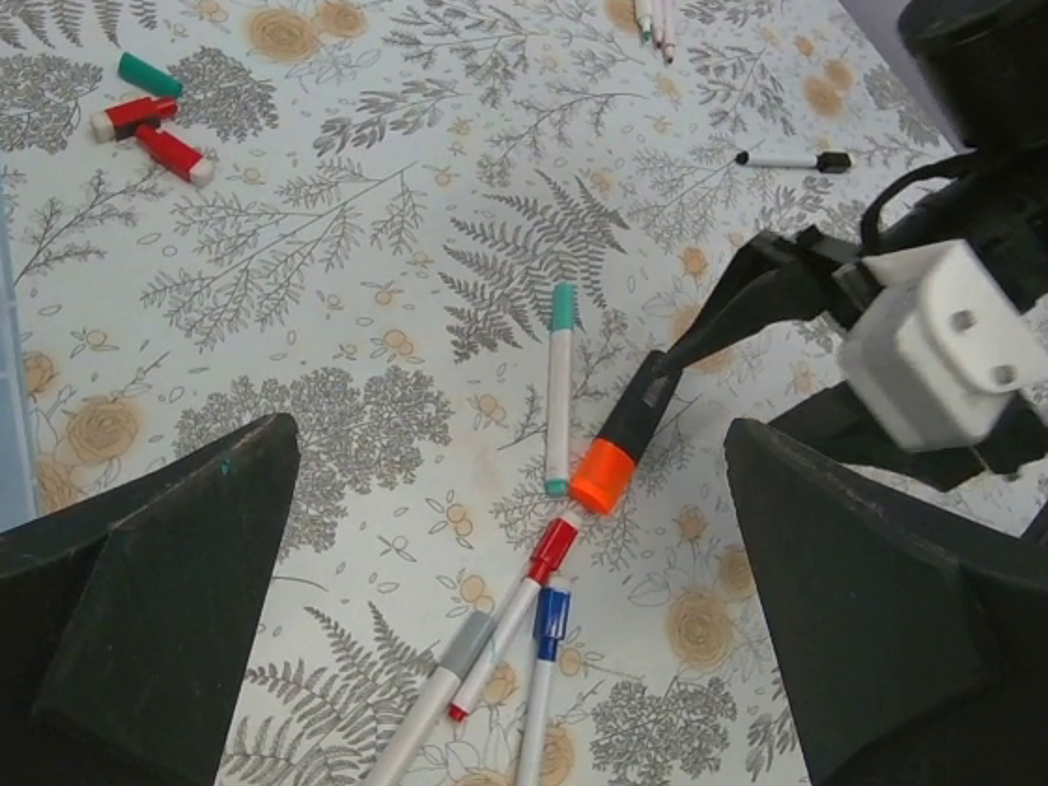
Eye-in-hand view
Q: For a 2.6 cm opening, is the white block narrow enough?
A) Yes
B) No
A: B) No
